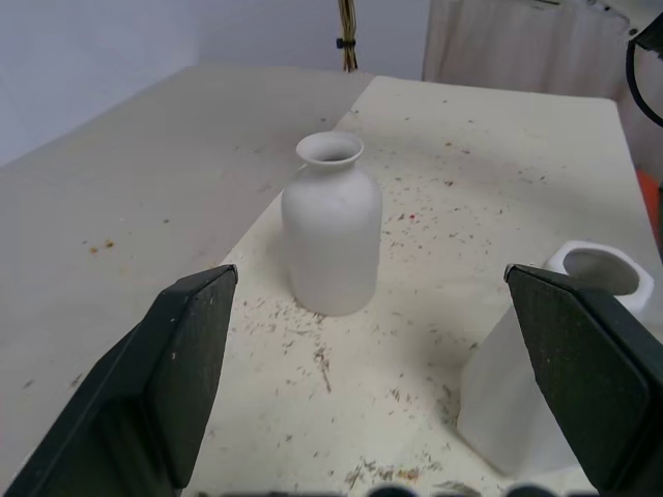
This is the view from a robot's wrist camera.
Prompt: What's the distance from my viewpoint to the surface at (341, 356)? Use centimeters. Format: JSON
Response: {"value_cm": 30.4}

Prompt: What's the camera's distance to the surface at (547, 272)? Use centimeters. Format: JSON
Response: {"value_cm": 8.9}

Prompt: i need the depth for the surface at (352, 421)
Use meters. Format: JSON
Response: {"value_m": 0.268}

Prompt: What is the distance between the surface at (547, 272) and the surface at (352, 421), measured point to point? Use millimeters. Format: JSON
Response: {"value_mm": 212}

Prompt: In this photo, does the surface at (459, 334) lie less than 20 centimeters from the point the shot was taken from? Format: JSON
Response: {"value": false}

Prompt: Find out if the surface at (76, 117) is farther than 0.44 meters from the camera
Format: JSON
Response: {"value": true}

